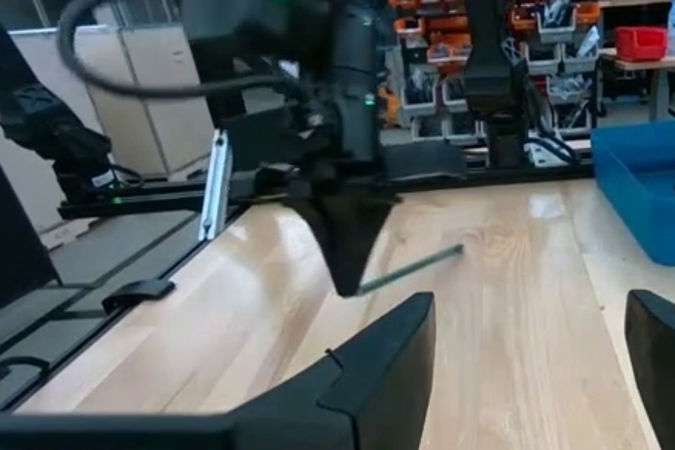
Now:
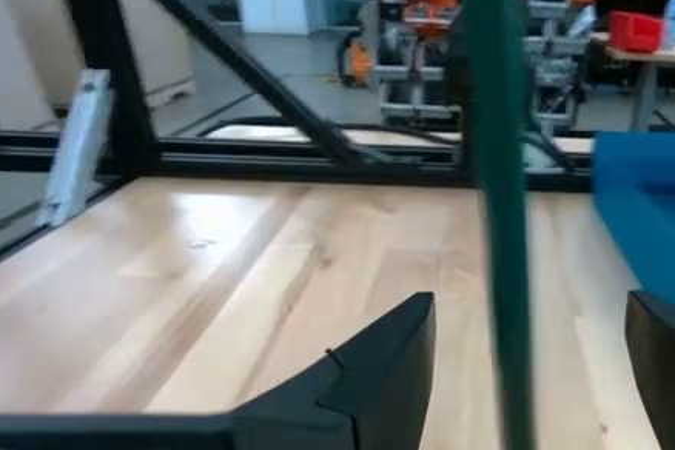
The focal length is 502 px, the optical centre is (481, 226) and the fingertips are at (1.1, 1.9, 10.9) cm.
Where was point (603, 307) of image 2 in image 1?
[608, 250]
